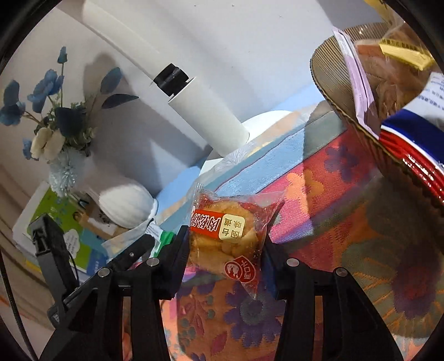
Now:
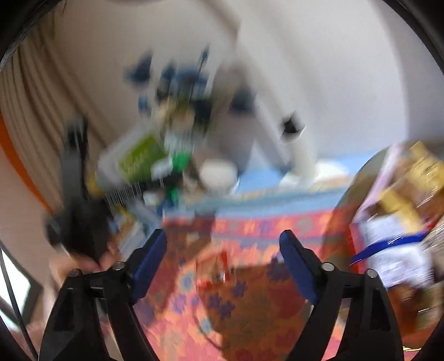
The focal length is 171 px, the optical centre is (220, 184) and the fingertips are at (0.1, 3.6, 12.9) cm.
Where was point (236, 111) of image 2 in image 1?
[110, 102]
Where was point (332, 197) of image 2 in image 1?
[291, 147]
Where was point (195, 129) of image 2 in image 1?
[72, 153]
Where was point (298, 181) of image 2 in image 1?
[223, 158]
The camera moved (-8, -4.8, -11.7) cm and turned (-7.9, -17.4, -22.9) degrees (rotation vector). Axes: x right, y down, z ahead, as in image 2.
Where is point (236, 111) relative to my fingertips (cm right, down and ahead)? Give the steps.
Same point in image 1: (110, 102)
Lens distortion: too large to triangulate
Depth by eye: about 31.5 cm
Right of the camera: about 3.2 cm
Down from the camera: about -14.4 cm
Offset = (right, down, depth) - fingertips = (3.2, -14.4, 31.5) - (0.1, 3.6, 12.9) = (3.1, -18.0, 18.6) cm
Between the fingers? no
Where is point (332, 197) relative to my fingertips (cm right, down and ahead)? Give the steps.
Same point in image 1: (291, 147)
Lens distortion: too large to triangulate
Depth by eye: about 23.0 cm
Right of the camera: about 17.8 cm
Down from the camera: about 2.1 cm
Offset = (right, down, depth) - fingertips = (17.8, 2.1, 23.0) - (0.1, 3.6, 12.9) = (17.7, -1.5, 10.1) cm
Between the fingers? no
